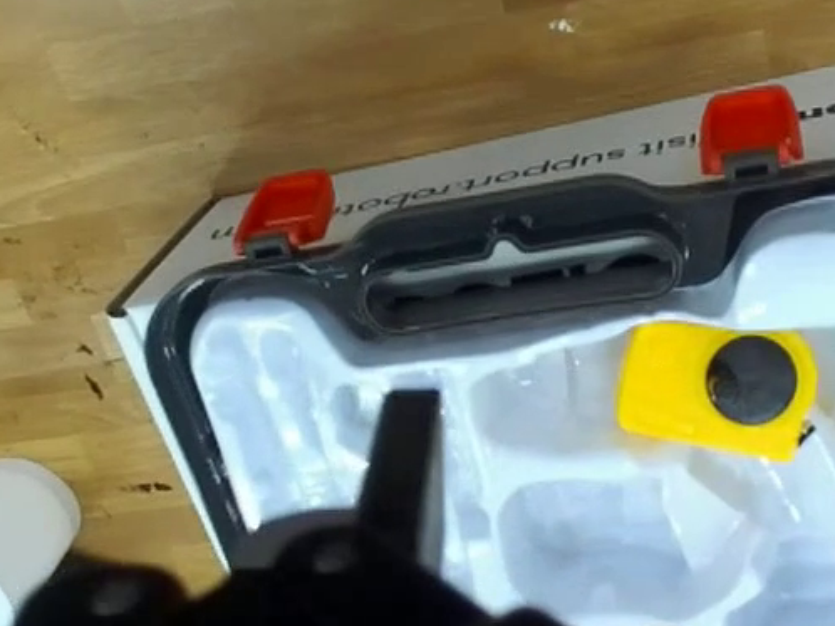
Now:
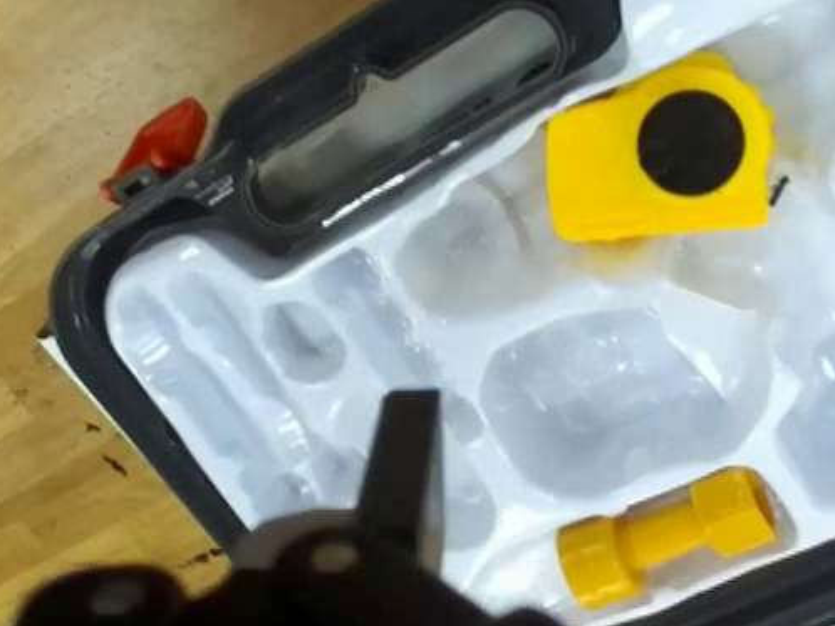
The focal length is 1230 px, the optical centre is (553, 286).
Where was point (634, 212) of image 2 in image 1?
[686, 423]
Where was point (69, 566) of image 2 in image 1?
[16, 456]
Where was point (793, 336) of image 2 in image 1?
[767, 544]
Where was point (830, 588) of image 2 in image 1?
out of view
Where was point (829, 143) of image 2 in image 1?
out of view
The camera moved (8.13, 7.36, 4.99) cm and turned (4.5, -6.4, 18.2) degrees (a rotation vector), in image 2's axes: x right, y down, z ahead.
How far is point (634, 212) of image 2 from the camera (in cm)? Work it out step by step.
Same point in image 1: (686, 423)
Lens distortion: small
Corrected for the turn = (686, 423) rotated by (-4.5, 6.4, -18.2) degrees = (880, 452)
Shift in x = 880 - 634 = 246 px
Pixels from centre = 880 - 553 = 327 px
Depth = (focal length * move right - pixels from centre * move ahead) / shift = (1230 * 8.13 - 327 * 4.99) / 246 = (9999.9 - 1631.73) / 246 = 8368.17 / 246 = 34.0 cm
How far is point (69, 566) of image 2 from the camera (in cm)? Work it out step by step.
Same point in image 1: (16, 456)
Lens distortion: small
Corrected for the turn = (16, 456) rotated by (-4.5, 6.4, -18.2) degrees = (254, 682)
Shift in x = 254 - 69 = 185 px
Pixels from centre = 254 - 553 = -299 px
Depth = (focal length * move right - pixels from centre * move ahead) / shift = (1230 * 8.13 - (-299) * 4.99) / 185 = (9999.9 - (-1492.01)) / 185 = 11491.91 / 185 = 62.1 cm
